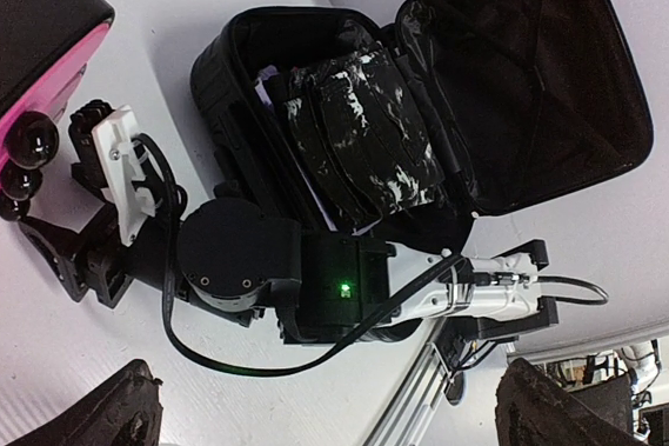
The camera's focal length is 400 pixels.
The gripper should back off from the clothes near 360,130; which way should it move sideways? Left
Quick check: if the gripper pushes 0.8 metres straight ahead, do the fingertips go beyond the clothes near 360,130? Yes
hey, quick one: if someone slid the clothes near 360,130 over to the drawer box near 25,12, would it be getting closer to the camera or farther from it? Closer
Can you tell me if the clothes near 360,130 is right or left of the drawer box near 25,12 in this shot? Right
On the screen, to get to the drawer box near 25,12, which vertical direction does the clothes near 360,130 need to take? Up
